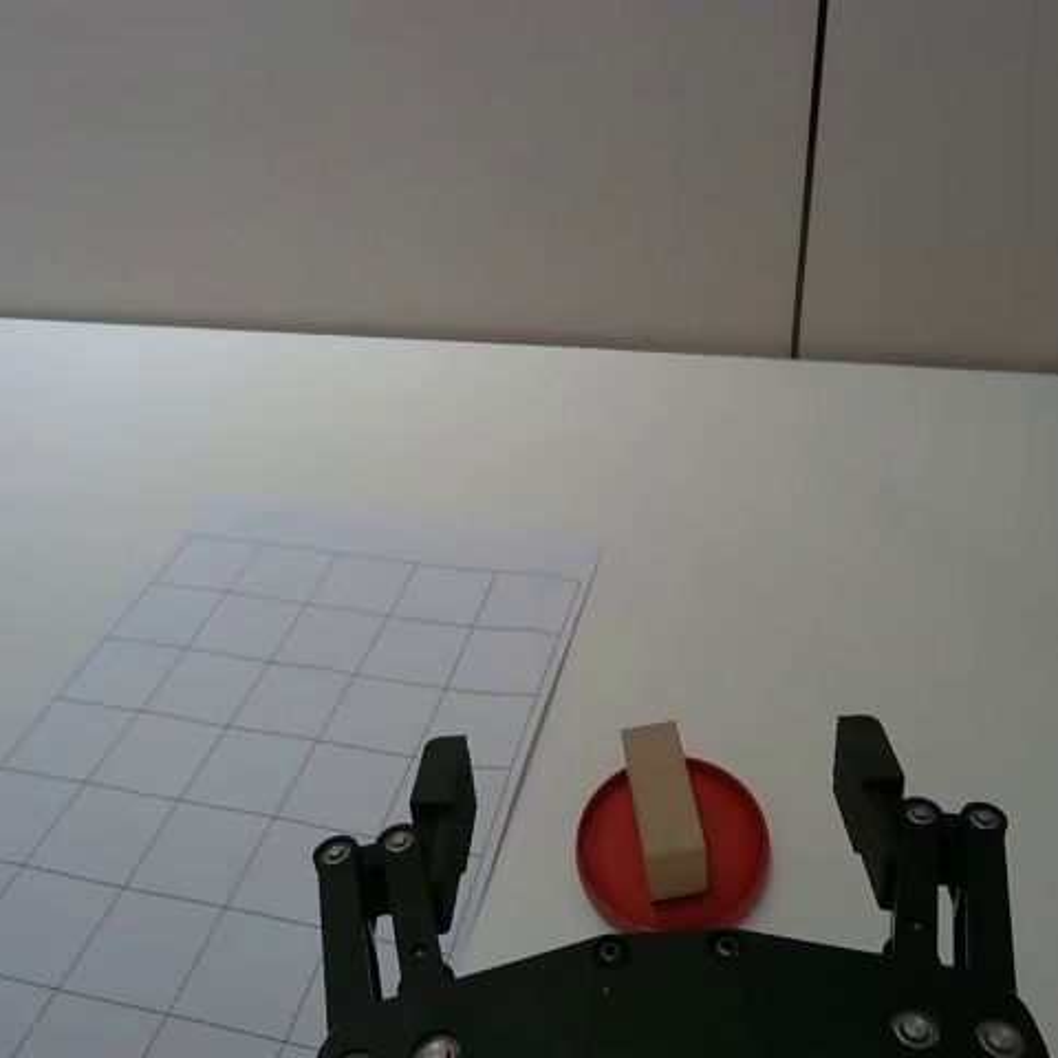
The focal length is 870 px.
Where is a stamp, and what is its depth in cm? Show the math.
Position in the image: (662, 810)
Opposite edges: (650, 726), (682, 897)
Apparent size = √((682 - 650)² + (897 - 726)²) = 174 px
Actual size ≈ 5.3 cm
Distance = focal length × actual size / apparent size = 870 × 5.3 / 174 = 26.5 cm
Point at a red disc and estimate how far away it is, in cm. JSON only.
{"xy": [737, 854], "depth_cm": 28.6}
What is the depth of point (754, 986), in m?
0.11
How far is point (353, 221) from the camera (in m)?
0.49
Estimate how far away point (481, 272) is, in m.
0.50
